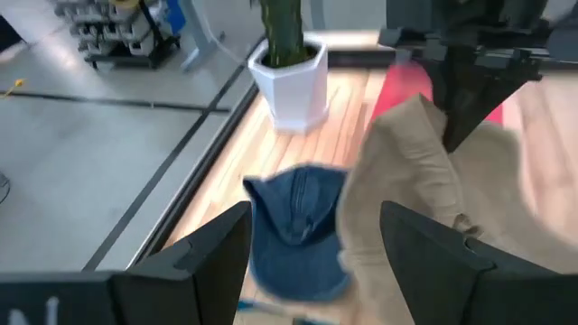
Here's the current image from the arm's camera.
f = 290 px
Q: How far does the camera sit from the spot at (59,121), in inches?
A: The camera is 101.1 in from the spot at (59,121).
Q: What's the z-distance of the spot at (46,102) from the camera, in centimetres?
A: Its depth is about 284.4 cm.
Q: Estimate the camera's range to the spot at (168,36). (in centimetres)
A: Depth: 300.9 cm.
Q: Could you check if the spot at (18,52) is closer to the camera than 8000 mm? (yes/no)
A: yes
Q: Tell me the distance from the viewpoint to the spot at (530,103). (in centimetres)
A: The spot at (530,103) sits about 52.5 cm away.
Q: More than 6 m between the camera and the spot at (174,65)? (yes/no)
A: no
